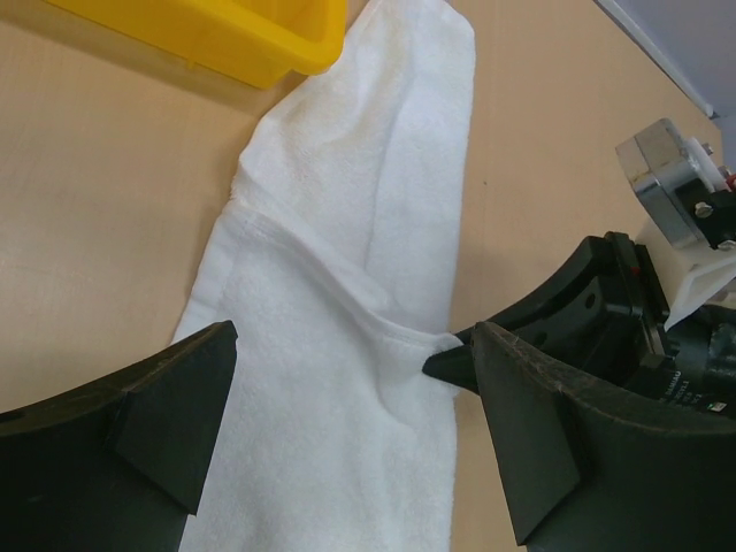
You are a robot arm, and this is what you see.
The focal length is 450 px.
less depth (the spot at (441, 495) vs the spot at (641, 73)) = The spot at (441, 495)
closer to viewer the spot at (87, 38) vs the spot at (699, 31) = The spot at (87, 38)
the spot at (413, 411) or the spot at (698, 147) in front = The spot at (698, 147)
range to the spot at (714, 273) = 18 centimetres
